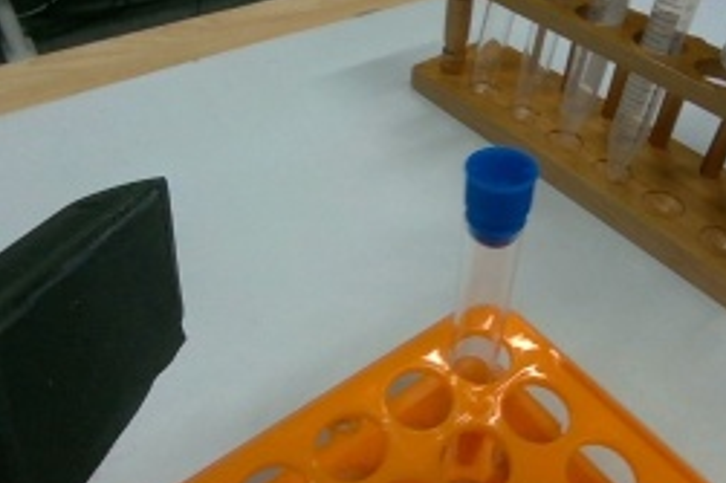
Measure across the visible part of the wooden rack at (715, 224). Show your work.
True size ≈ 8.8 cm
Opposite edges: (607, 220), (689, 38)
Size in pixels = √((689 − 607)² + (220 − 38)²) = 200 px
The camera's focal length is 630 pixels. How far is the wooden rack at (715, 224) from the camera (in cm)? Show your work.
Distance = focal length × true size / size in pixels = 630 × 8.8 / 200 = 27.7 cm
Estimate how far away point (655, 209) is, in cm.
28.6
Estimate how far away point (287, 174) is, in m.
0.31
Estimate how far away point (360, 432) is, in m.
0.16
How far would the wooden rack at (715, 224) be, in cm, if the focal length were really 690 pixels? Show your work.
Distance = focal length × true size / size in pixels = 690 × 8.8 / 200 = 30.4 cm
